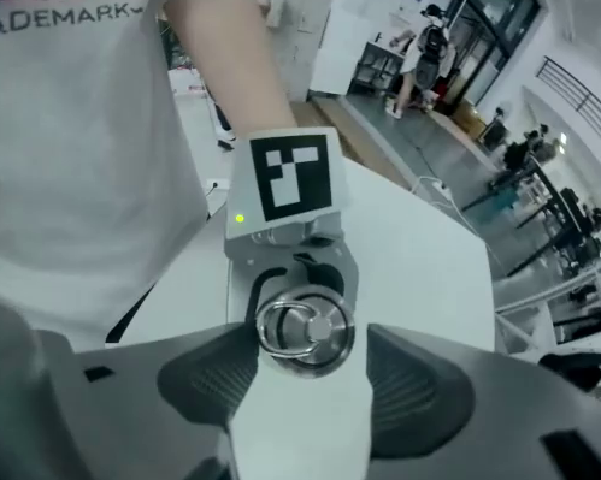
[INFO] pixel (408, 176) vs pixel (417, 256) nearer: pixel (417, 256)
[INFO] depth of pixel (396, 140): 1.60 meters
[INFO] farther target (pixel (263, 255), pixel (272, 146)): pixel (263, 255)
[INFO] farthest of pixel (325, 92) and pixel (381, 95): pixel (381, 95)
